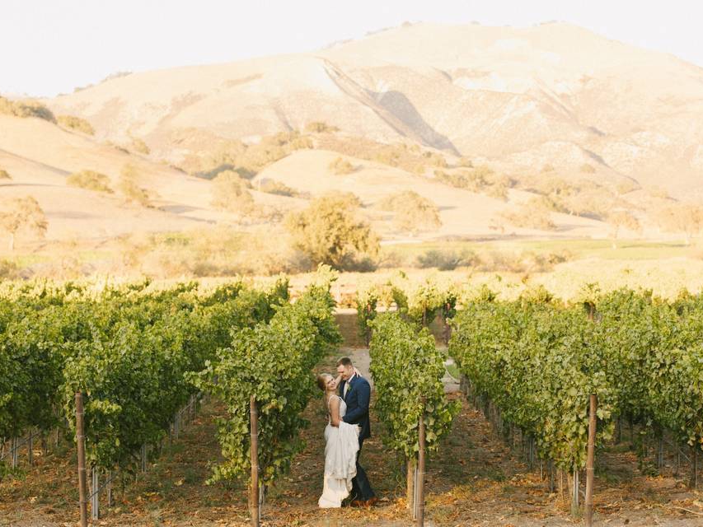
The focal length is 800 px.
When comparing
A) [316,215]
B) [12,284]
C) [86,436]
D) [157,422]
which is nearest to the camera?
[86,436]

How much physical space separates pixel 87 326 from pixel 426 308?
16.0m

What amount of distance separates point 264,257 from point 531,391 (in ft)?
168

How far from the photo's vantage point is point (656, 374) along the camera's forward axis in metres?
11.7

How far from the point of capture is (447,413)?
32.9 feet

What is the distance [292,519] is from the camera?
10.3 metres

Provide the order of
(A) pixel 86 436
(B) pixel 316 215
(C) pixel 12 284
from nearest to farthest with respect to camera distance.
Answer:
(A) pixel 86 436 → (C) pixel 12 284 → (B) pixel 316 215

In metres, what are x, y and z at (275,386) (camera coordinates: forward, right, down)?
(10.29, -0.98, 1.59)

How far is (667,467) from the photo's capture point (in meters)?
12.7

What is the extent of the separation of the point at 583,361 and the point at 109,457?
6.72 m

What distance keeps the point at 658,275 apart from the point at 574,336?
77.3 feet

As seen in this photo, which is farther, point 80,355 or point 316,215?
point 316,215

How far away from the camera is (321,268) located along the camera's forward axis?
133 feet

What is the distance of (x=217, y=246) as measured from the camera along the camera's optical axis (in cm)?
6725

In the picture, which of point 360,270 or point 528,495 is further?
point 360,270

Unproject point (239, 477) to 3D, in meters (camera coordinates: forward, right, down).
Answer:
(10.25, -1.44, 2.75)

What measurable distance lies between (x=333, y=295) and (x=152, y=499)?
1265 inches

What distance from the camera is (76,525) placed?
1000cm

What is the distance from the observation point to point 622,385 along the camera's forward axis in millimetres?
12523

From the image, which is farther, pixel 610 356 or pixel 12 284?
pixel 12 284

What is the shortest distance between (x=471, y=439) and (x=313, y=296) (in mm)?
12273

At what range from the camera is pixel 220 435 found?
10.4 metres

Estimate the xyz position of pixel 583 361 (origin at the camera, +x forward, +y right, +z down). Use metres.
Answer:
(11.68, 3.40, 1.45)
